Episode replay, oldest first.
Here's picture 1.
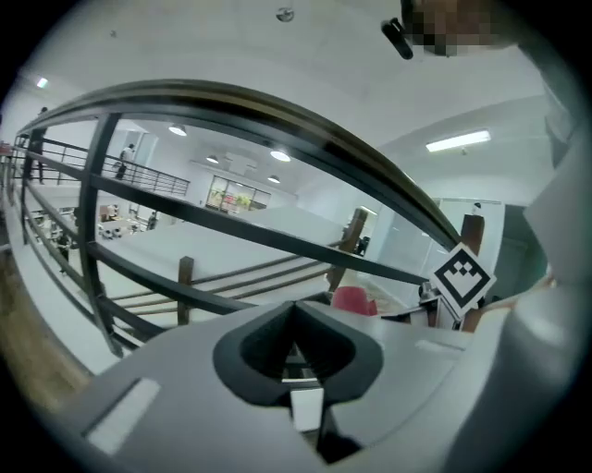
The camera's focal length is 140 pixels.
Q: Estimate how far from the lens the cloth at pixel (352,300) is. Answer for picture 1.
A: 0.19 m.
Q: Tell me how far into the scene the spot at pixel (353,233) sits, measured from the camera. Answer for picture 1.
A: 1.71 m or so.
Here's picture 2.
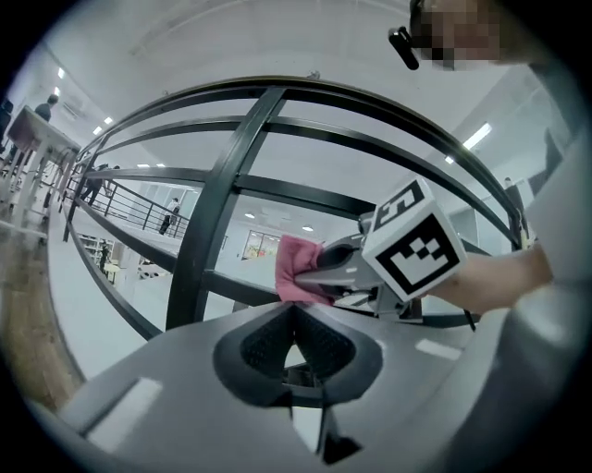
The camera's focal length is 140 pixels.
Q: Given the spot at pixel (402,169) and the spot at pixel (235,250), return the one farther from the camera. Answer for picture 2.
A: I'd go with the spot at pixel (235,250).
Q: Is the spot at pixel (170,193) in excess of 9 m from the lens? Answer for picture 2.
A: no
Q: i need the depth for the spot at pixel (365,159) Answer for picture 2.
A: The depth is 3.00 m.
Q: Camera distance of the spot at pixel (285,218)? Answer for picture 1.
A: That's 1.64 m.
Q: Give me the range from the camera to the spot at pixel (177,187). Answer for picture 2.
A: The spot at pixel (177,187) sits about 4.82 m away.
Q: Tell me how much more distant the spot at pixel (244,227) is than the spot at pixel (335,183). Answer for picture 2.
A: 3.26 m behind.
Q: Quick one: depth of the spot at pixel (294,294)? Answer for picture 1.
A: Somewhere near 1.77 m.
